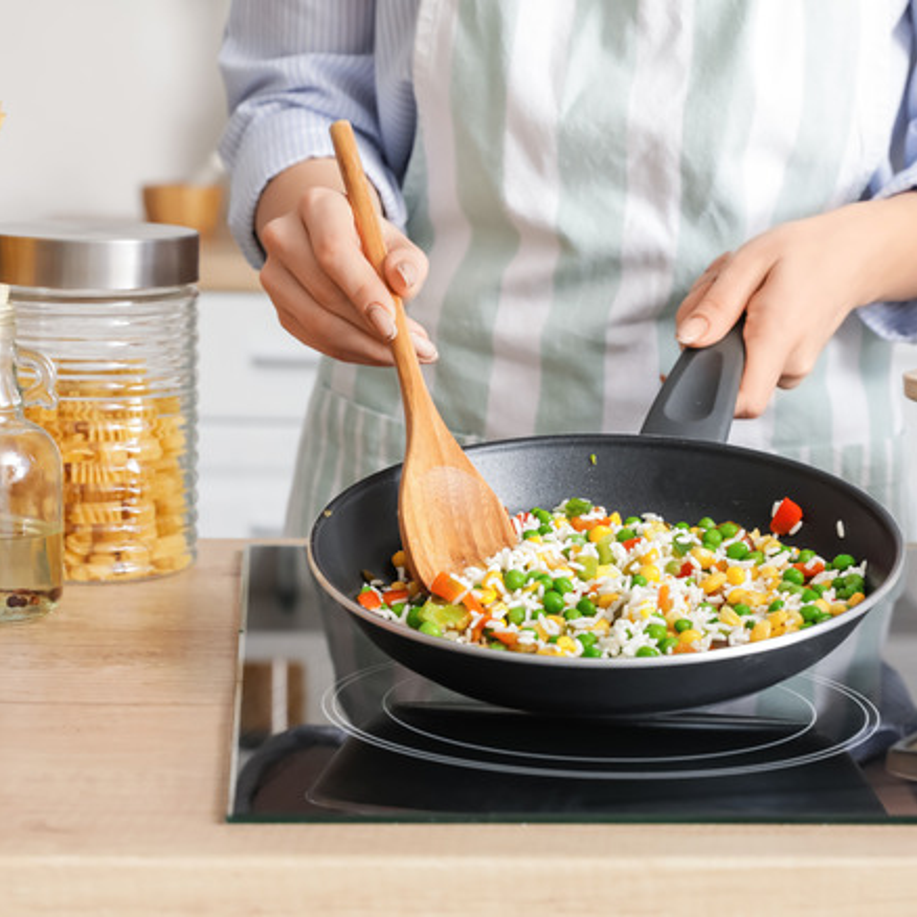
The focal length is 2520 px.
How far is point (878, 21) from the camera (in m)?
1.509
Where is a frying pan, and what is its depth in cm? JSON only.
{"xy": [622, 488], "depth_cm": 127.6}
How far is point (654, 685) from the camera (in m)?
1.012
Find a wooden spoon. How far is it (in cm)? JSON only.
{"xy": [432, 453], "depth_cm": 119.6}
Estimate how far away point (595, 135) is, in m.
1.495
